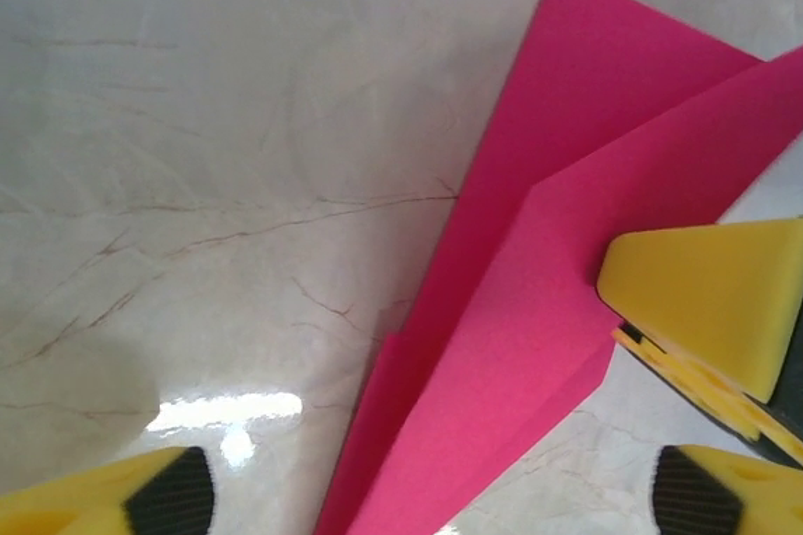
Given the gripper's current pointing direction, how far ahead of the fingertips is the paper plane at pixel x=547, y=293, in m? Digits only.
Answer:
0.04
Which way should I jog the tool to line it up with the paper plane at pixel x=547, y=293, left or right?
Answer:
right
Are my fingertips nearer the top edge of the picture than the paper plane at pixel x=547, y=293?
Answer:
no
